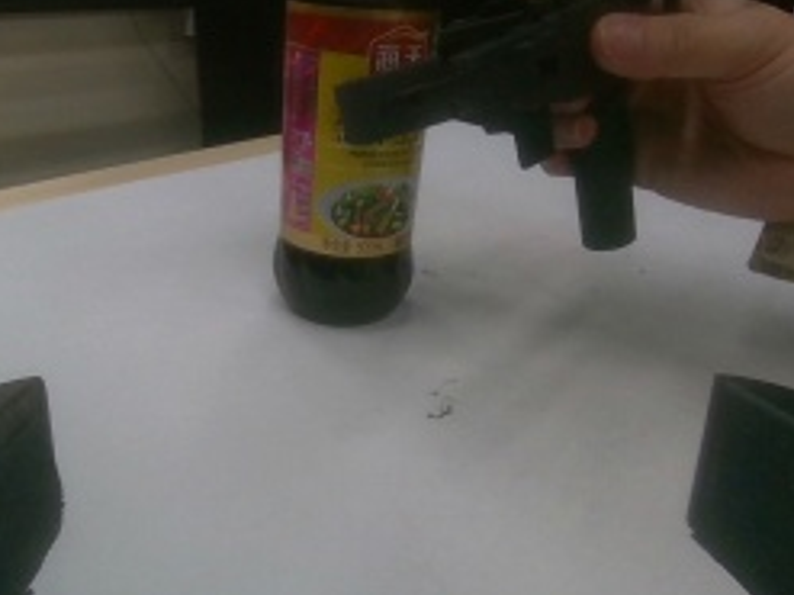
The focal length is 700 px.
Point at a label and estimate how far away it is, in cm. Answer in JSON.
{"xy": [348, 184], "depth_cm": 28.2}
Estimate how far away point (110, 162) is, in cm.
179.6
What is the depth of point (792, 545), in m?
0.08
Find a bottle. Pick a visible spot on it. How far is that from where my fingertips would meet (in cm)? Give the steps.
Where the fingertips would meet: pixel (369, 400), depth ~ 11.2 cm
Bottle: pixel (358, 14), depth ~ 25.1 cm
Ahead = object depth - fingertip depth = 25.1 - 11.2 = 13.9 cm
Right of the fingertips ~ 1.0 cm
Down from the fingertips ~ -13.1 cm
Straight-line distance = sqrt(ahead**2 + right**2 + down**2) = sqrt(13.9**2 + 1.0**2 + (-13.1)**2) = 19.1 cm
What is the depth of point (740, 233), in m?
0.46
